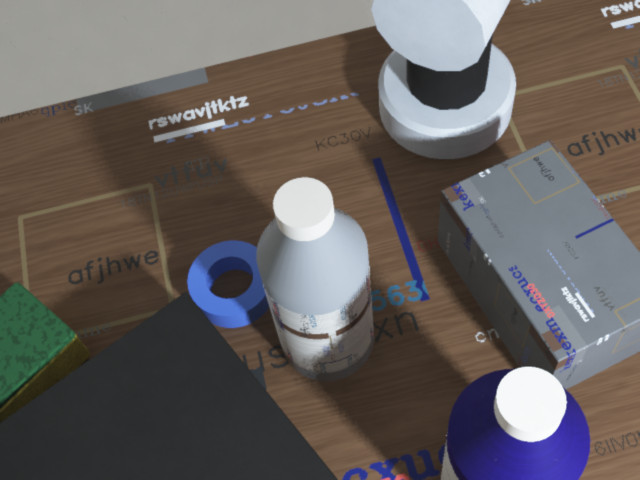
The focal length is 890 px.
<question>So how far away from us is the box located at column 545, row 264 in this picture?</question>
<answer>53.2 centimeters</answer>
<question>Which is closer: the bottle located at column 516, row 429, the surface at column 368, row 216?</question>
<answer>the bottle located at column 516, row 429</answer>
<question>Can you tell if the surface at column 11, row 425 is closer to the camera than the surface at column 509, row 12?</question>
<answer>yes</answer>
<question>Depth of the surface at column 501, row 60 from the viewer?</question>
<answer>65.4 centimeters</answer>
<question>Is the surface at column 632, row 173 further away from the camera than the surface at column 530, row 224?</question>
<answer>yes</answer>
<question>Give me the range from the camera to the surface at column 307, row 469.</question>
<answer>50.1 centimeters</answer>
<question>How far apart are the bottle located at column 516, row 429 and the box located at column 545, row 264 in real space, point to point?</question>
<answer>16.7 centimeters</answer>
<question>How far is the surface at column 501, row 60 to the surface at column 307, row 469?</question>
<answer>33.3 centimeters</answer>
